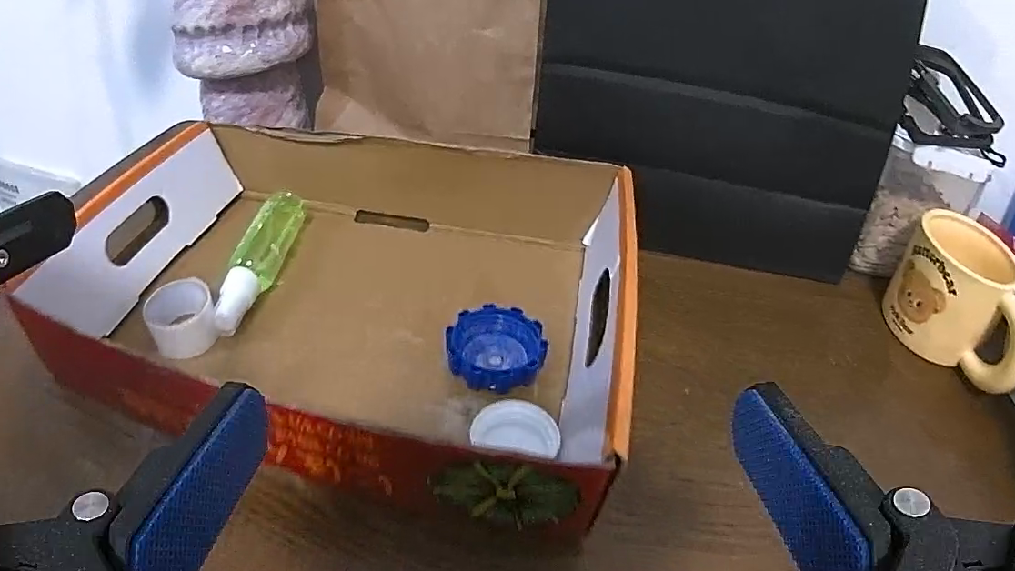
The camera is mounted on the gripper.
The width of the blue cap seen at (x=495, y=347) is 5.3 centimeters.
From the lens, the table seen at (x=702, y=523) is about 21.5 centimeters away.
The camera depth at the white lid seen at (x=516, y=429) is 24.6 centimeters.
